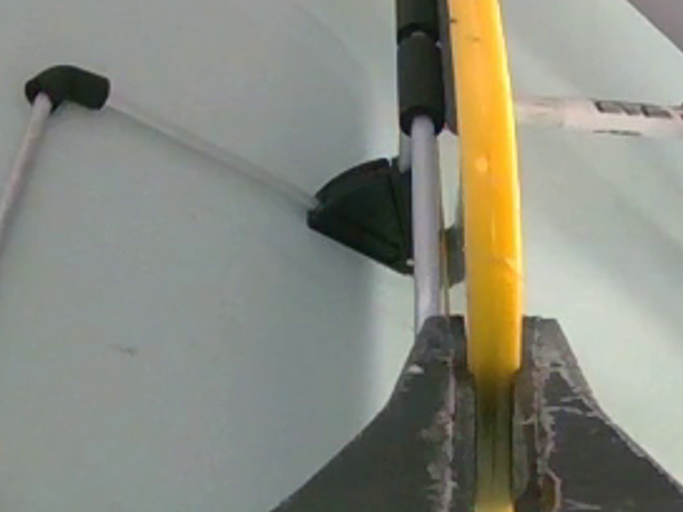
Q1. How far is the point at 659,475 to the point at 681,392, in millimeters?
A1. 407 millimeters

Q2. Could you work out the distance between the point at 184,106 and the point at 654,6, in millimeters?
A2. 497 millimeters

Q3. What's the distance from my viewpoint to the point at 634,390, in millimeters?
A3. 445 millimeters

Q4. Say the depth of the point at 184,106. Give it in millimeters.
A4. 379 millimeters

